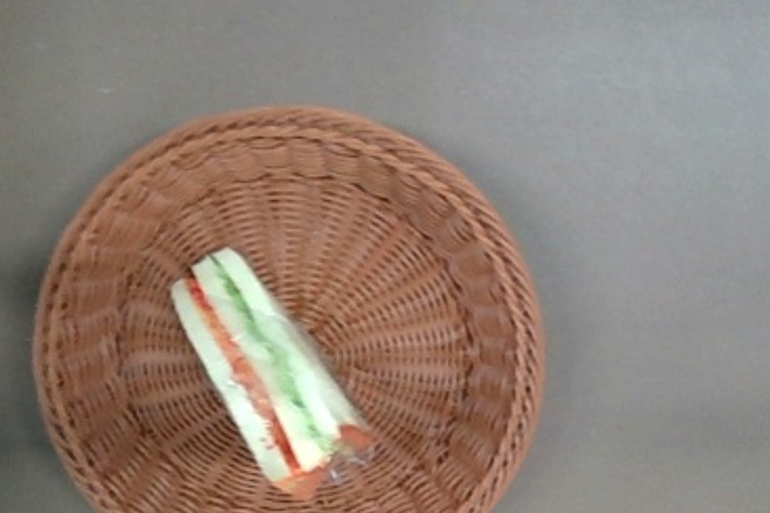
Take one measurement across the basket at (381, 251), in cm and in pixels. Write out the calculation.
Physical span ≈ 29.3 cm
Edge pixels: (34, 353), (541, 353)
Apparent span = 541 − 34 = 507 px
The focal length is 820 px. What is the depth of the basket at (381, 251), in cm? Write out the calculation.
Distance from the camera = focal length × physical span / apparent span = 820 × 29.3 / 507 = 47.4 cm
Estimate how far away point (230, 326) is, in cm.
45.7
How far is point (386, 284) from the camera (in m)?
0.50
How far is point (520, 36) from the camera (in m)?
0.47
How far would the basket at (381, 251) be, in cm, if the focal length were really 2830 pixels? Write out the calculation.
Distance from the camera = focal length × physical span / apparent span = 2830 × 29.3 / 507 = 163.5 cm
